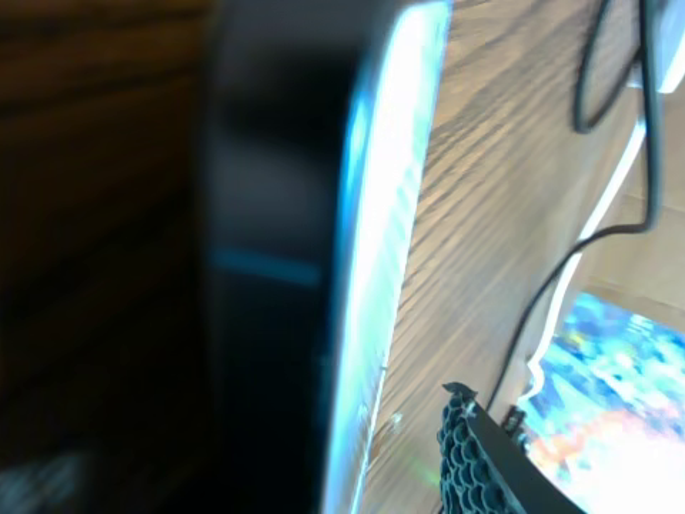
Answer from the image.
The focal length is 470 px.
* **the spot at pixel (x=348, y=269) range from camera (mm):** 77
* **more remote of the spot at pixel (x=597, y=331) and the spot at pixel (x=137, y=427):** spot at pixel (x=597, y=331)
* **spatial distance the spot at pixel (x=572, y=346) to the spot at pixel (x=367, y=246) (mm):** 1038
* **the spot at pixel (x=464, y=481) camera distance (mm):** 83
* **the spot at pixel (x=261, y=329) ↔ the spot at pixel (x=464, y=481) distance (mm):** 46
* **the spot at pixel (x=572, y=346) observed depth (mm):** 975
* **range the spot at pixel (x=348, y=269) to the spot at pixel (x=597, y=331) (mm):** 1010
